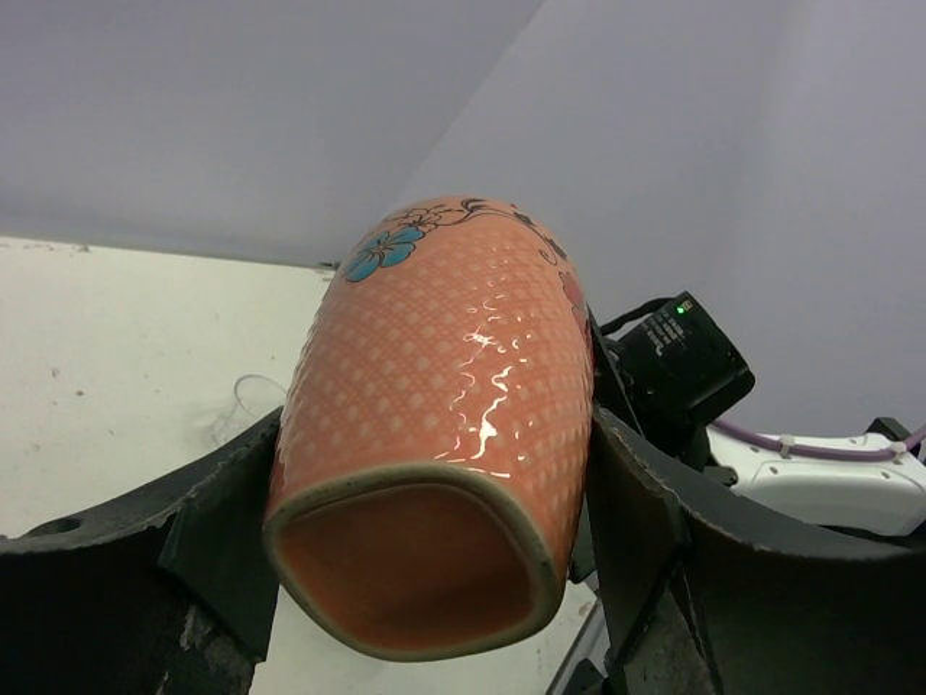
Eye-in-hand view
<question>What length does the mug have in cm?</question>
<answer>10.7</answer>
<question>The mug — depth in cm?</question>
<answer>9.1</answer>
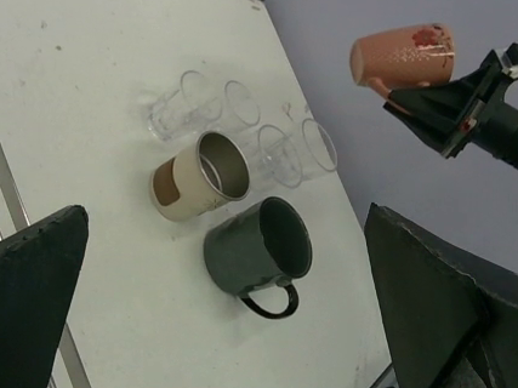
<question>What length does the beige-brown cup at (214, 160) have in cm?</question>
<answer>10.6</answer>
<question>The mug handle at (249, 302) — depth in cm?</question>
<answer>51.2</answer>
